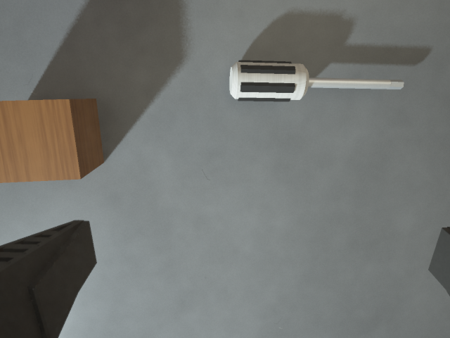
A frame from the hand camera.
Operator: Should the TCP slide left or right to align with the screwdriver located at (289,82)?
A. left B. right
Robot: B
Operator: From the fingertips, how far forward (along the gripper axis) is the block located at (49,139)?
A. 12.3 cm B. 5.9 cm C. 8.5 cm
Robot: C
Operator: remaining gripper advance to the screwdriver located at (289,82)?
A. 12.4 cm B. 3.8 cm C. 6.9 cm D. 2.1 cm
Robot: A
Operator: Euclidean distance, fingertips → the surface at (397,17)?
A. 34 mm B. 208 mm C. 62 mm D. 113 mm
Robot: B
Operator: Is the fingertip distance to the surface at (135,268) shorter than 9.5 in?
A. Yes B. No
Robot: A
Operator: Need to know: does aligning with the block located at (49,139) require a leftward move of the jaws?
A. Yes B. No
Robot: A
